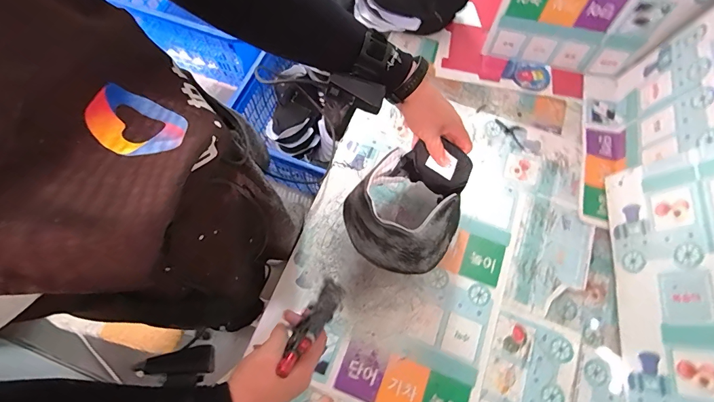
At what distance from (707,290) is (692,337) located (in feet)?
0.251

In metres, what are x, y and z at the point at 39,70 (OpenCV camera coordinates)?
(-0.195, -0.080, 0.232)

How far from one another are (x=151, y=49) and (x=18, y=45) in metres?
0.137

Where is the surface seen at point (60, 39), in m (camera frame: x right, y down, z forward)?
(-0.193, -0.105, 0.246)

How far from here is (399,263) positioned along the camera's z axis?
56.9cm

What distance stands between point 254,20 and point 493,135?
0.582 m

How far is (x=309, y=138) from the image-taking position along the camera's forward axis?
1524 mm

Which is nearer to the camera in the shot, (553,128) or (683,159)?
(683,159)

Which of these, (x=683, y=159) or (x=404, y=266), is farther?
(x=683, y=159)

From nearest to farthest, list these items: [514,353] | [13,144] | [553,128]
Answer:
[13,144] → [514,353] → [553,128]

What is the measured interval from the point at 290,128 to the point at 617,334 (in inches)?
47.44

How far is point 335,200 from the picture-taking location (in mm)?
755

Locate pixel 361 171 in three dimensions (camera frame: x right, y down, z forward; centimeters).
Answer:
(0.9, -6.0, 77.6)

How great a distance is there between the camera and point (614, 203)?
750 mm

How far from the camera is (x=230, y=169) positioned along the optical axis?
0.455m

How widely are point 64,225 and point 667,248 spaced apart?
82.4cm

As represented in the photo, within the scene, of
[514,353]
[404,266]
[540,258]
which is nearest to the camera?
[404,266]

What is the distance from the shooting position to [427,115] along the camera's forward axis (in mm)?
496

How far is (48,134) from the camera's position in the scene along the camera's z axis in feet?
0.798

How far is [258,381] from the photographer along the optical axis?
0.405m

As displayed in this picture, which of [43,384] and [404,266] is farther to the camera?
[404,266]

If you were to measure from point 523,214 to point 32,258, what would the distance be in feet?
2.479
